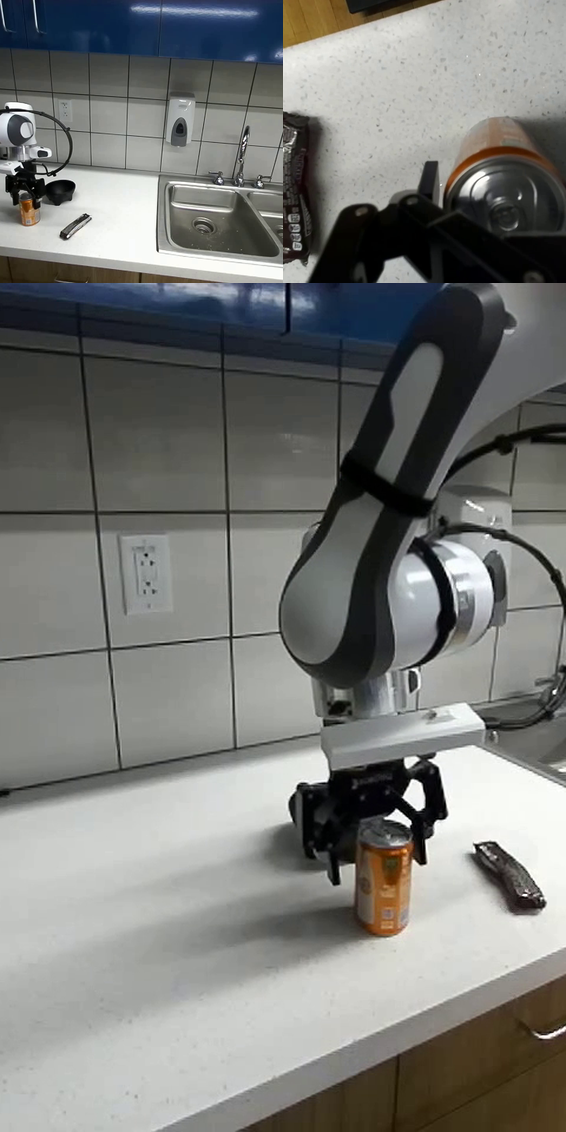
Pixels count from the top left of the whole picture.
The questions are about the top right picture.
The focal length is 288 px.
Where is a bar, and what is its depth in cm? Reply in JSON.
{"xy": [287, 188], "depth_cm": 21.1}
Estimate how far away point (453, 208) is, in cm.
12.2
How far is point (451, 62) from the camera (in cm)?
21.1
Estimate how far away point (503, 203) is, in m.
0.116
